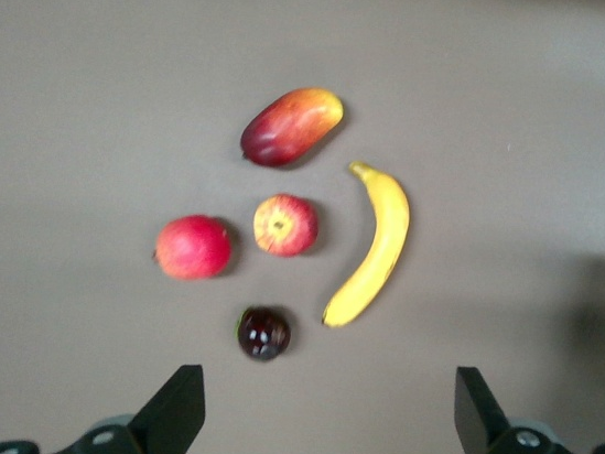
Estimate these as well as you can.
Camera-to-banana range? about 475 mm
Does the apple stretch wider than 100 mm? no
